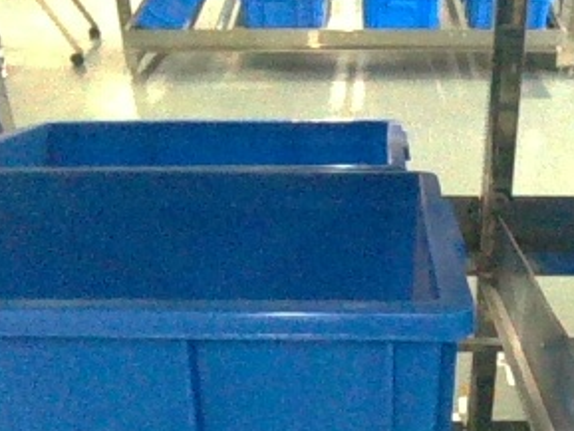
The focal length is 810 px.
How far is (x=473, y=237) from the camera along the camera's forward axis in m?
1.040

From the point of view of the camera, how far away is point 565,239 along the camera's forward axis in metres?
1.030

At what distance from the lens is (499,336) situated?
89.3cm

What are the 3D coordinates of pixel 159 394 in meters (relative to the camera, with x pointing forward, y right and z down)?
(0.406, -0.062, 0.089)

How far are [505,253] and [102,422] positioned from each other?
0.633 metres

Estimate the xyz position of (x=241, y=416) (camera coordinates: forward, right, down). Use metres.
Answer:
(0.406, -0.022, 0.101)

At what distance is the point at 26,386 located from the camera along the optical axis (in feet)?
1.367

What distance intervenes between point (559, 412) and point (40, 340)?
16.57 inches

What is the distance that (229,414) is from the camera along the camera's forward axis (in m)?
0.406

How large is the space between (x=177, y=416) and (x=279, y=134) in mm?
641

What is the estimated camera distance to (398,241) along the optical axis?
691 mm

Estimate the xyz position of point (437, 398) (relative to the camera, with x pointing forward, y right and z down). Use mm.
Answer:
(396, 76, 92)

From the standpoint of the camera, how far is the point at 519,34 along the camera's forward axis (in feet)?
3.089

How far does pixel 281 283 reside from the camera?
72.1 centimetres

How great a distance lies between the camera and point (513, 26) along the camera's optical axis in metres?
0.940
